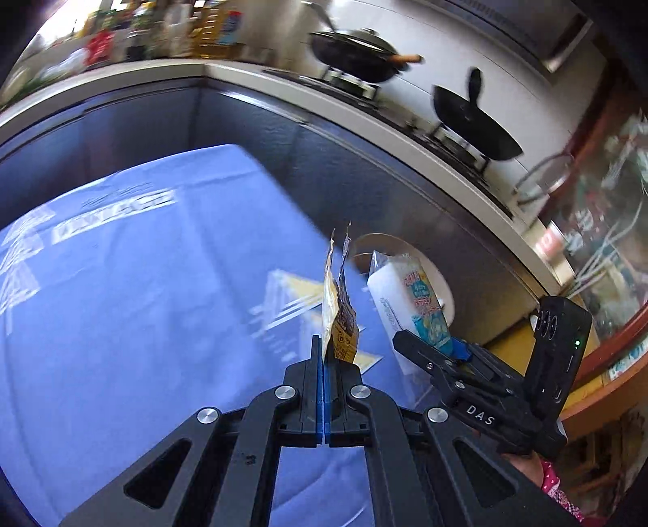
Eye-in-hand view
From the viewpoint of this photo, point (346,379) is 0.093 meters away.
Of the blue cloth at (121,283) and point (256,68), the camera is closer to the blue cloth at (121,283).
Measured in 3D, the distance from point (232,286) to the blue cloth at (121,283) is 0.113 meters.
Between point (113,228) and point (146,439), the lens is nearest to point (146,439).
